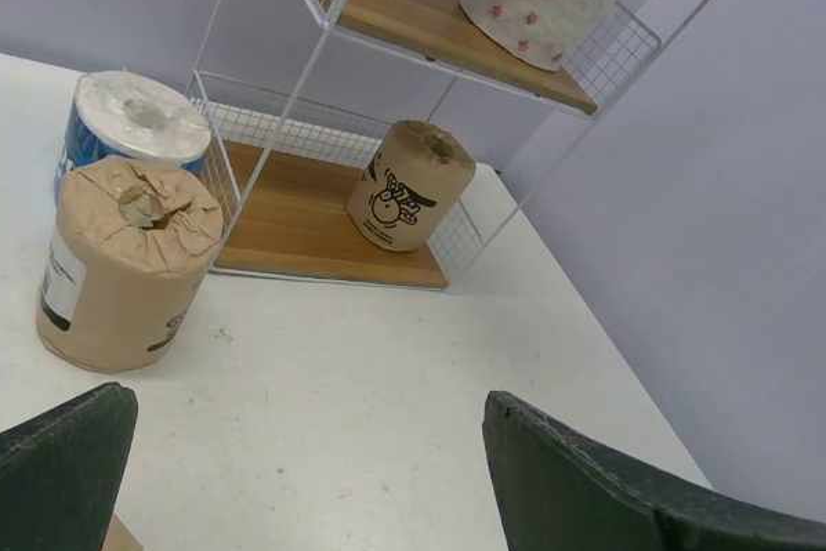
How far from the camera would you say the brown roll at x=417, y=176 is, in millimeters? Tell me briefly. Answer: Looking through the camera, the brown roll at x=417, y=176 is about 612 mm away.
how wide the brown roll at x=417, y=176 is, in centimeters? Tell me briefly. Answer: The breadth of the brown roll at x=417, y=176 is about 9.8 cm.
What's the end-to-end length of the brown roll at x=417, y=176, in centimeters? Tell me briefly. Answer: From one end to the other, the brown roll at x=417, y=176 is roughly 14.2 cm.
